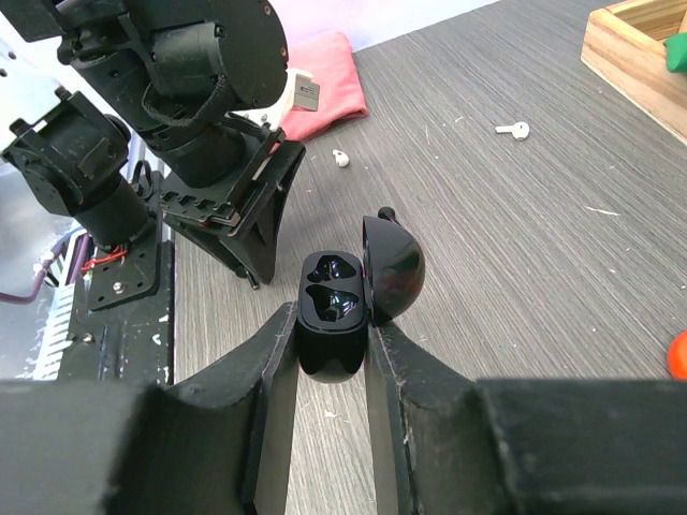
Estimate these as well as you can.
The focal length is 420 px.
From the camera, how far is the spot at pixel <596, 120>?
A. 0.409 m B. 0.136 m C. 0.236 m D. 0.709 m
A.

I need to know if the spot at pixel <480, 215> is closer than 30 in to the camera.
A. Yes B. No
A.

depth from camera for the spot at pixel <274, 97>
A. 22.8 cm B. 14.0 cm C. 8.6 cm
A.

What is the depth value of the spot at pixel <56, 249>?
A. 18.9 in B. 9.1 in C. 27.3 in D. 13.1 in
A.

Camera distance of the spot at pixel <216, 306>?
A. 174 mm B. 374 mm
B.

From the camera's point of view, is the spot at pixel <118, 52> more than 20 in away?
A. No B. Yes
A.

